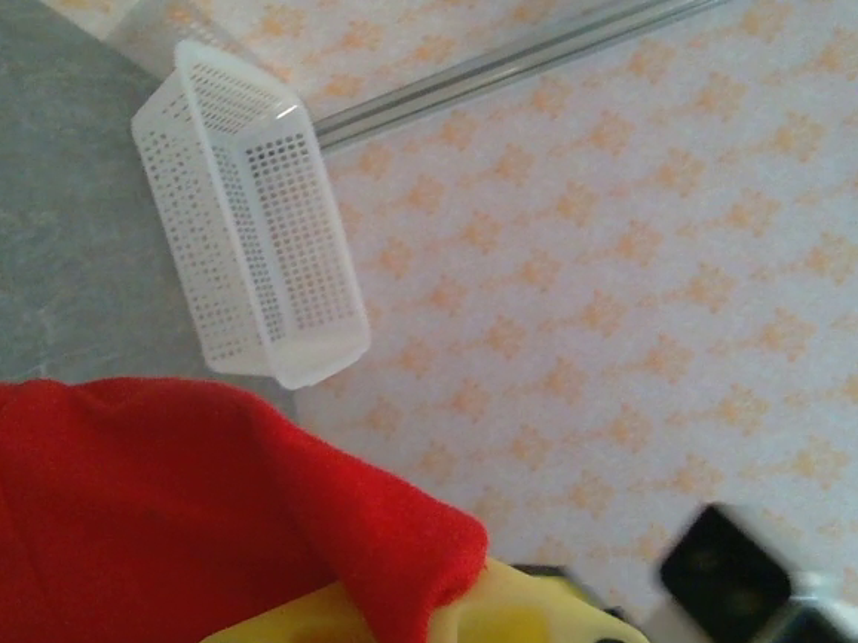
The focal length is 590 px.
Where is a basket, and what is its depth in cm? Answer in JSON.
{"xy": [226, 141], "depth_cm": 74.0}
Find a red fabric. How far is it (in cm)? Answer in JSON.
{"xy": [126, 516], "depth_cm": 9.6}
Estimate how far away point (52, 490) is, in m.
0.10
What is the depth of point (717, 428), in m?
0.67
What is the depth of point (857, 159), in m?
0.63
